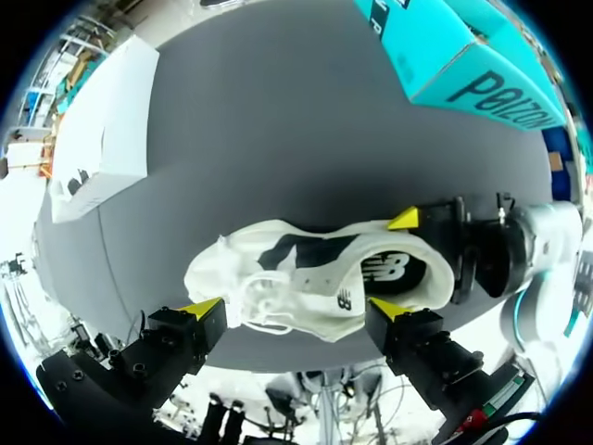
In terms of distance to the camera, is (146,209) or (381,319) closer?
(381,319)

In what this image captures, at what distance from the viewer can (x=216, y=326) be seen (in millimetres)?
90

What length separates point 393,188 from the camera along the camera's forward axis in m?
0.22

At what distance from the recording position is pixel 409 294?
0.17 m

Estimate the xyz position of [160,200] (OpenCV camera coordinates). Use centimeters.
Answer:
(-20.9, -4.1, 24.5)

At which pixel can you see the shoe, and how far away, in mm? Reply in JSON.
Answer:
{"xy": [306, 283], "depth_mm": 150}

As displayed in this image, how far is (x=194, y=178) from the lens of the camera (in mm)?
236

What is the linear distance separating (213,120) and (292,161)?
0.420 feet

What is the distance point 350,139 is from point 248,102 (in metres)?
0.14

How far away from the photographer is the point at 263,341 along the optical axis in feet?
0.88

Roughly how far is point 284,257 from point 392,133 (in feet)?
0.66

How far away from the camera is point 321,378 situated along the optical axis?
2.798 ft

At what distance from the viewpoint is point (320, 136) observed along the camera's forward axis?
0.713ft

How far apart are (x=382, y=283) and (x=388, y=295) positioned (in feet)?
0.05

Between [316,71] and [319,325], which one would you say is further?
[316,71]

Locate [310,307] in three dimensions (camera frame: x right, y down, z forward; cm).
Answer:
(1.1, 6.6, 15.4)

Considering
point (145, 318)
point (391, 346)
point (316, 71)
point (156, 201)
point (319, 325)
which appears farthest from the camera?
point (145, 318)

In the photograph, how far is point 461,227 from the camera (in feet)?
0.54
